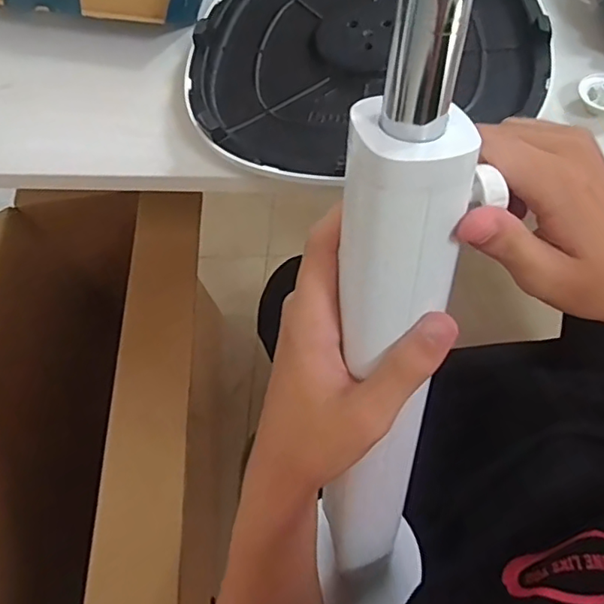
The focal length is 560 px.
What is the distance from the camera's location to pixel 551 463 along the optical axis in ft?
1.60

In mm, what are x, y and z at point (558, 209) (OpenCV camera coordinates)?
(107, -39, 223)

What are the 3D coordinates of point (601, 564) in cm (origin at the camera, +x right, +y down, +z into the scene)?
(19.0, 16.0, 38.0)

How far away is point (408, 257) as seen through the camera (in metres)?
0.22

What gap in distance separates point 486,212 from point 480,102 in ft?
1.29

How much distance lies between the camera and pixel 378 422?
26.1cm

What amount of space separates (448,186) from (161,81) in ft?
1.75

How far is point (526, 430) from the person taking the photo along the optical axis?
572mm

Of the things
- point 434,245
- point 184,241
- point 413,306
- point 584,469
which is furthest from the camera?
point 184,241

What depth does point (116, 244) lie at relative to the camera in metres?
1.08

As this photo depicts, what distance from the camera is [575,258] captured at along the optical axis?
231 millimetres

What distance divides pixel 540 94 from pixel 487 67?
0.294 feet

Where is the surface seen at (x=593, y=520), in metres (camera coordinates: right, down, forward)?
(0.233, 0.166, 0.471)

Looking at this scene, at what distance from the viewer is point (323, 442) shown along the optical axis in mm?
277

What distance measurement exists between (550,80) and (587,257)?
363mm

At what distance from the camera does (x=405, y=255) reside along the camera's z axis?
22.1 centimetres

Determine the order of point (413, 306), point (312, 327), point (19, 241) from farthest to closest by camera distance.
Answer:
1. point (19, 241)
2. point (312, 327)
3. point (413, 306)

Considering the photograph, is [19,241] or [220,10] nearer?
[220,10]

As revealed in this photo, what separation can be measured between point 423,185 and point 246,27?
54.7 centimetres

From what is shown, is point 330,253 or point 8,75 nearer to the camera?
point 330,253

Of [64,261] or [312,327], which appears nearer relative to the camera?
[312,327]

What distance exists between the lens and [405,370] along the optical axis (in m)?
0.25

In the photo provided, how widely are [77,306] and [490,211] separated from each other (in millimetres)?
967
